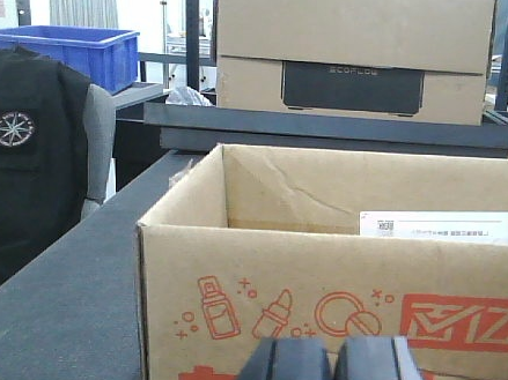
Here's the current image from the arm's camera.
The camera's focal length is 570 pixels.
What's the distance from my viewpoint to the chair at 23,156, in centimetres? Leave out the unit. 109.9
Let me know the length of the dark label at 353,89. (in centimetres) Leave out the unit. 24.5
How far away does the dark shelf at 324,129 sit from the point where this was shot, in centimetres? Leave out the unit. 95.5
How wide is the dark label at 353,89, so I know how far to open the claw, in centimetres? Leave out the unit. 7.4
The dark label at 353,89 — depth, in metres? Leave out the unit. 0.982
